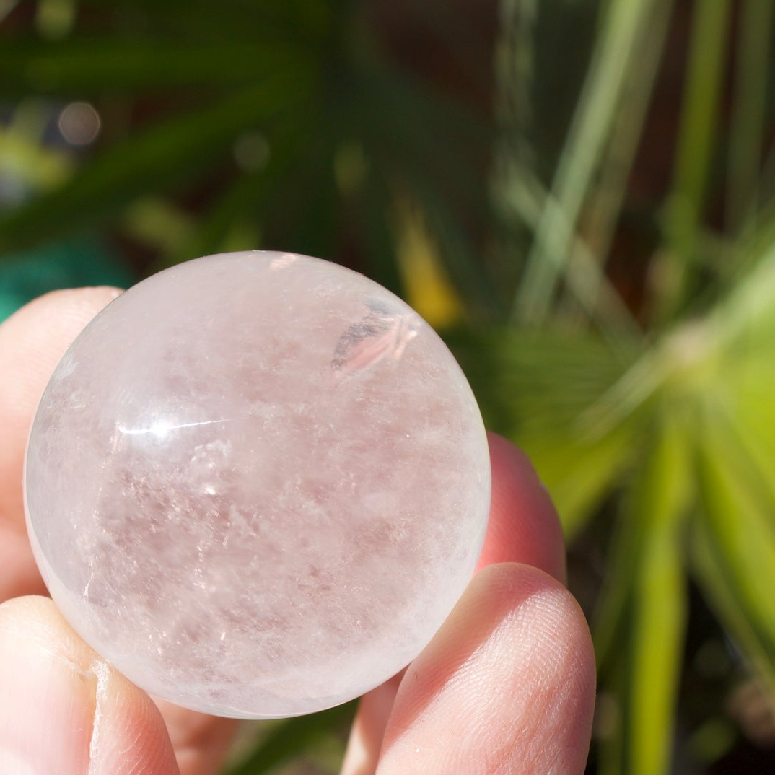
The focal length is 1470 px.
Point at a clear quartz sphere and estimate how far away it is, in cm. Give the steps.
Position in the image: (257, 483)
Edges: (132, 680), (379, 286)
Span in the image = sqrt((379 - 132)**2 + (680 - 286)**2) = 465 px
Actual span ~ 4.2 cm
Distance = focal length * actual span / span in the image = 1470 * 4.2 / 465 = 13.3 cm
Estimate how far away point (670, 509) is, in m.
0.186
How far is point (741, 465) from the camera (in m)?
0.181
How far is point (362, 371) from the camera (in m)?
0.132
